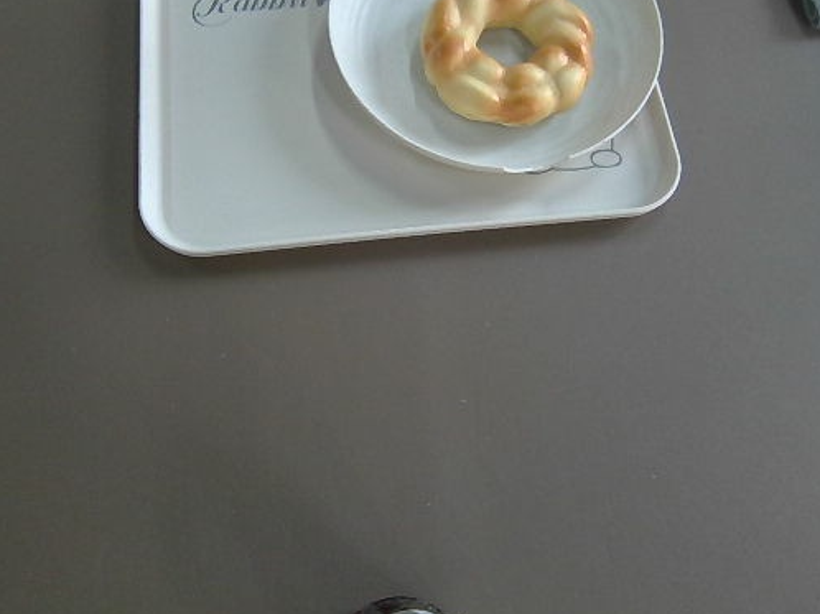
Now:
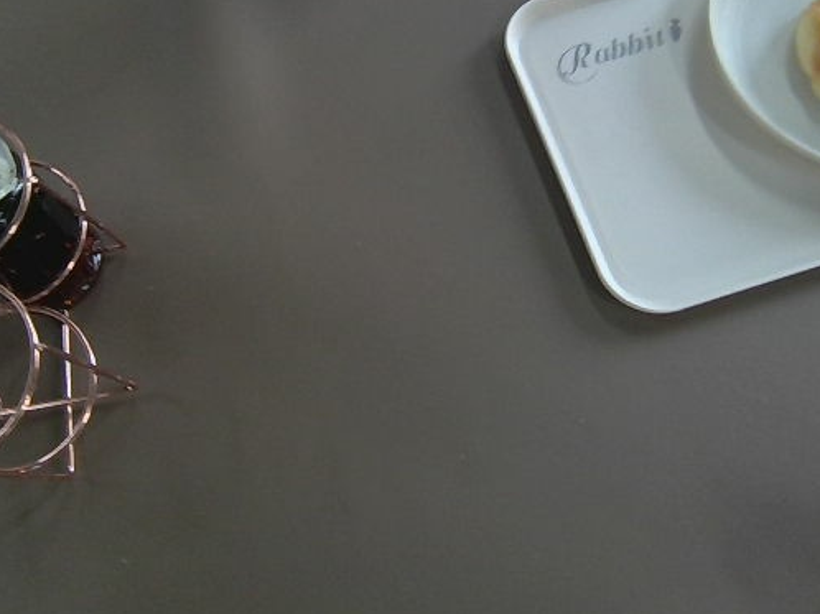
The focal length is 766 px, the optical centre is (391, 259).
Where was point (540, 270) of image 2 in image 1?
[96, 193]
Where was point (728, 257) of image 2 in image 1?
[288, 216]
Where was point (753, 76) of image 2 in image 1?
[375, 51]
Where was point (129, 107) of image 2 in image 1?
out of view
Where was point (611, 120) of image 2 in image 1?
[225, 65]
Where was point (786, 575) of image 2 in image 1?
[223, 547]
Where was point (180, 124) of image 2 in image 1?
out of view
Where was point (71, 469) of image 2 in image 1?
out of view
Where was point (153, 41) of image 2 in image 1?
out of view
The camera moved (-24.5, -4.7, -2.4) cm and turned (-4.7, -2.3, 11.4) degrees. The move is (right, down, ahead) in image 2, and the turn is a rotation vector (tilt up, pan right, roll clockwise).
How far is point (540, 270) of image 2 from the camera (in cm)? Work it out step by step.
In image 1: (96, 193)
Lens distortion: small
Without the rotation = (96, 193) rotated by (4.7, 2.3, -11.4) degrees = (115, 187)
Parallax in x = 115 - 540 = -425 px
Pixels from centre = 115 - 391 = -276 px
Depth = (focal length · move right - pixels from centre · move ahead) / parallax = (766 · (-24.5) - (-276) · (-2.4)) / (-425) = (-18767 - 662.4) / (-425) = -19429.4 / (-425) = 45.7 cm
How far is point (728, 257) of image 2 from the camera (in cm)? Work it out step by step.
In image 1: (288, 216)
Lens distortion: small
Without the rotation = (288, 216) rotated by (4.7, 2.3, -11.4) degrees = (306, 172)
Parallax in x = 306 - 728 = -422 px
Pixels from centre = 306 - 391 = -85 px
Depth = (focal length · move right - pixels from centre · move ahead) / parallax = (766 · (-24.5) - (-85) · (-2.4)) / (-422) = (-18767 - 204) / (-422) = -18971 / (-422) = 45.0 cm
